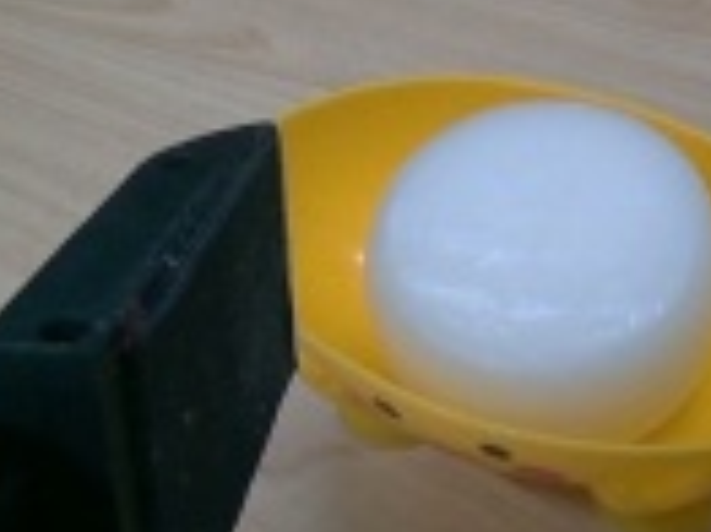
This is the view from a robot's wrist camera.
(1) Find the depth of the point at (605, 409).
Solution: The point at (605, 409) has a depth from the camera of 7.8 inches.
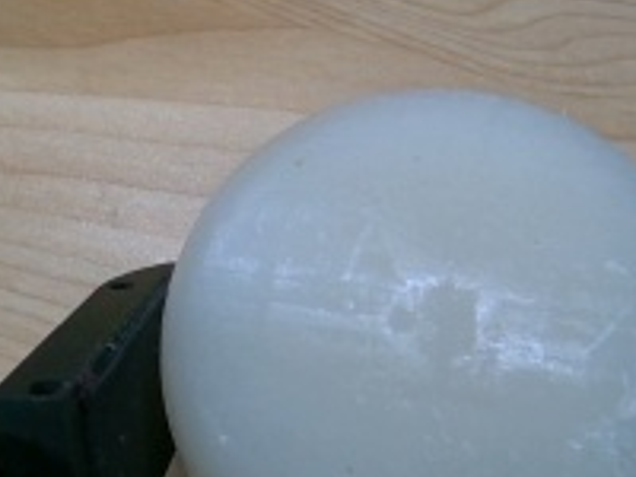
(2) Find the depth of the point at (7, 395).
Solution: The point at (7, 395) has a depth from the camera of 2.7 inches.
